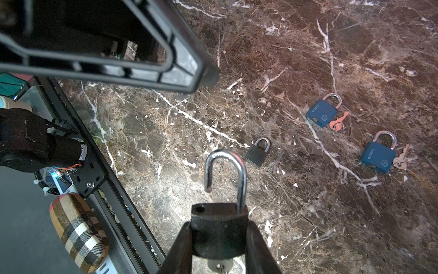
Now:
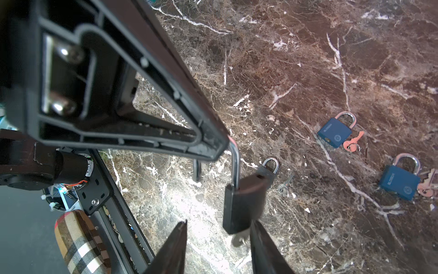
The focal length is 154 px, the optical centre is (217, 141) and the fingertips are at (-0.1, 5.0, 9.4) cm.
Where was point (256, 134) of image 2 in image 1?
[248, 116]
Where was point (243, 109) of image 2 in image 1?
[236, 92]
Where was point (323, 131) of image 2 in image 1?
[311, 112]
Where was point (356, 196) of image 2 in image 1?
[339, 170]
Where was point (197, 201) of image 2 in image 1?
[192, 180]
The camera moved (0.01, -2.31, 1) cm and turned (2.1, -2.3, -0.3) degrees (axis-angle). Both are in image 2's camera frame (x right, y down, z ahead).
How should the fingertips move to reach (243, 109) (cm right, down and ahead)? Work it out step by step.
Same point in image 1: (236, 92)
Lens distortion: small, but non-square pixels can throw off triangulation
Estimated depth ≈ 32.0 cm
Right of the camera ≈ 5.5 cm
Down from the camera ≈ -6.3 cm
From the fingertips = (right, down, depth) - fingertips = (5.5, -6.3, 32.0) - (-0.1, 5.0, 9.4) = (5.6, -11.3, 22.6) cm
Between the fingers? no
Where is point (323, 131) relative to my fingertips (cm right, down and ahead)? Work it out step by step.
Same point in image 1: (311, 112)
Lens distortion: small
With the camera's turn undone = (311, 112) rotated by (-2.1, 2.3, 0.3) degrees = (319, 118)
Shift in y = 118 - 131 = -13 px
Pixels from centre = 118 - 141 = -23 px
Depth = (focal length × move down - pixels from centre × move ahead) / shift = (154 × (-2.31) - (-23) × 1) / (-13) = (-355.74 - (-23)) / (-13) = -332.74 / (-13) = 25.6 cm
Right of the camera = (x - centre x) × depth / focal length = (323 - 217) × 25.6 / 154 = 17.6 cm
Down from the camera = (y - centre y) × depth / focal length = (131 - 141) × 25.6 / 154 = -1.7 cm
From the fingertips = (right, down, depth) - fingertips = (17.6, -1.7, 25.6) - (-0.1, 5.0, 9.4) = (17.7, -6.7, 16.2) cm
Between the fingers? no
